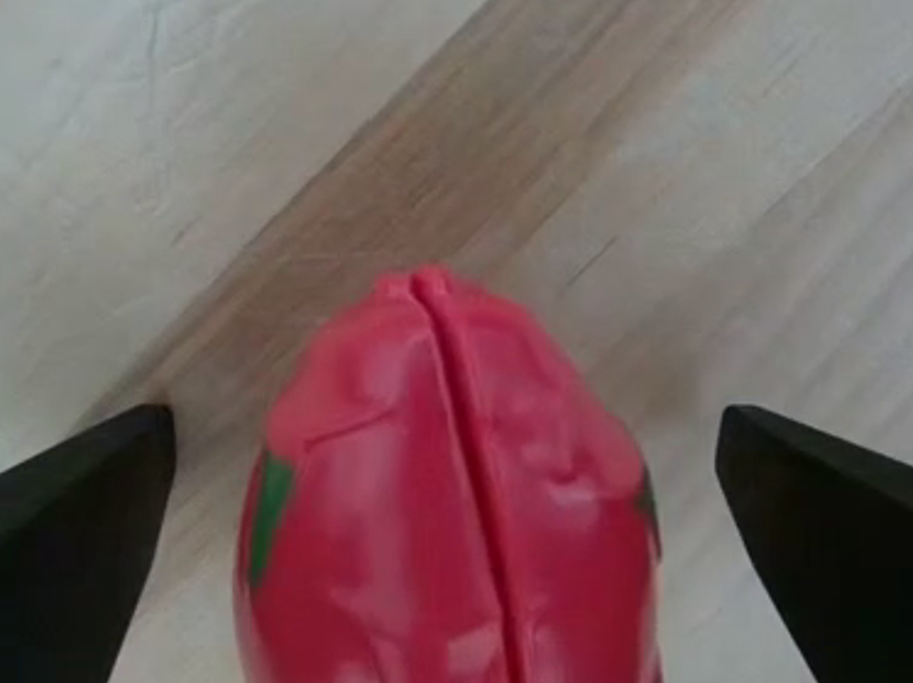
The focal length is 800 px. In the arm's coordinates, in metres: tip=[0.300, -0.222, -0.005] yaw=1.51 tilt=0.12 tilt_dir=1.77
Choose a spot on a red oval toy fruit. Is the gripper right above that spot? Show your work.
Red oval toy fruit: pixel (444, 576)
Where the gripper would land: (449, 450)
Gap right in the picture: about -0.009 m
Gap up in the picture: about 0.008 m, after correcting for the viewing angle (in raw pixels, the point is below the landing spot)
Picture right, in the arm's axes = (cos(yaw), sin(yaw)) = (cos(1.51), sin(1.51)) = (0.061, 0.998)
Picture up, in the arm's axes = (-sin(yaw), cos(yaw)) = (-0.998, 0.061)
Move = gap right * picture right + gap up * picture up = -0.009 * (0.061, 0.998) + 0.008 * (-0.998, 0.061) = (-0.009, -0.008) m
Target = tip + move = (0.300, -0.222) + (-0.009, -0.008) = (0.291, -0.230) m
Distance to move = sqrt((-0.009)^2 + (-0.008)^2) = 0.012 m
Lined up (within 0.02 m)? 0.012 < 0.02, so yes
